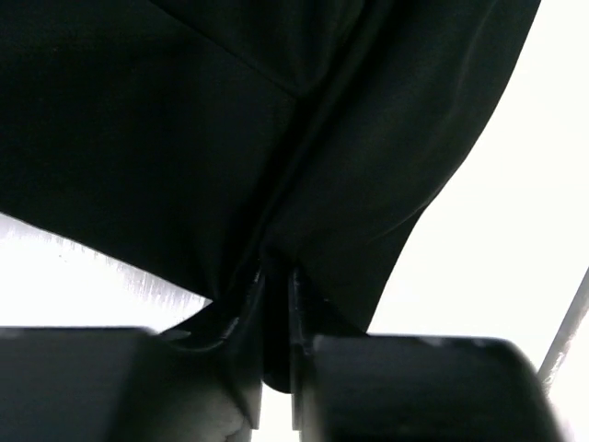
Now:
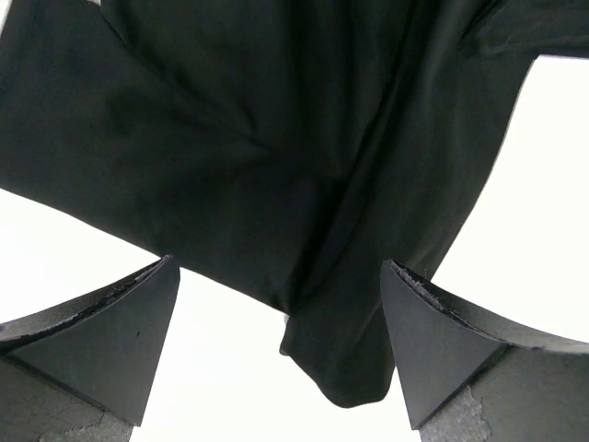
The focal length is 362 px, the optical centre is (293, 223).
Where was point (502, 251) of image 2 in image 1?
[502, 125]
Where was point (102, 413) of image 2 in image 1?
on the gripper
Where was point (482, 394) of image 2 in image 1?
on the gripper
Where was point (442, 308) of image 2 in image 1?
on the gripper
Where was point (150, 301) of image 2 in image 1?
on the gripper
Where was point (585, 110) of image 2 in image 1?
out of view
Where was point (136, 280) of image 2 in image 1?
on the gripper
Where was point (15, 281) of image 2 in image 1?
out of view
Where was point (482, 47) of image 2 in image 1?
moved
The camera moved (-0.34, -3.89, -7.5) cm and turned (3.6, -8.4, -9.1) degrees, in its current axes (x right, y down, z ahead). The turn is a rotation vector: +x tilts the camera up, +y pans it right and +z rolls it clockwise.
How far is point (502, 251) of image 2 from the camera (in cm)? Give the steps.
In image 1: (502, 125)
Lens distortion: small
Corrected for the turn = (502, 125) rotated by (-3.6, 8.4, 9.1) degrees = (589, 182)
Parallax in x = 589 - 502 = 87 px
Pixels from centre = 589 - 293 = 296 px
Depth = (focal length × move right - pixels from centre × move ahead) / parallax = (362 × (-0.34) - 296 × (-7.5)) / 87 = (-123.08 - (-2220)) / 87 = 2096.92 / 87 = 24.1 cm
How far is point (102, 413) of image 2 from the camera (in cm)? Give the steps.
In image 1: it moves with the camera, so can't triangulate
Estimated depth ≈ 9.2 cm
